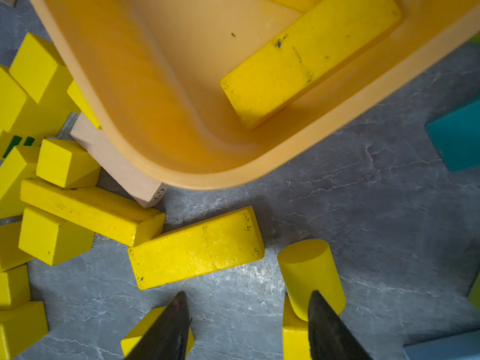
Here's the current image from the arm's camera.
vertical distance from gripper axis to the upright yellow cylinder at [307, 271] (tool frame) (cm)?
Up: 0.1 cm
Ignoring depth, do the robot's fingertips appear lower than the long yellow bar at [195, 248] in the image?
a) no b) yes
b) yes
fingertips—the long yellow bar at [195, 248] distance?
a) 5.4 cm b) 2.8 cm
a) 5.4 cm
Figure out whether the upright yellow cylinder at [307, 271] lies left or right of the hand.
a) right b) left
a) right
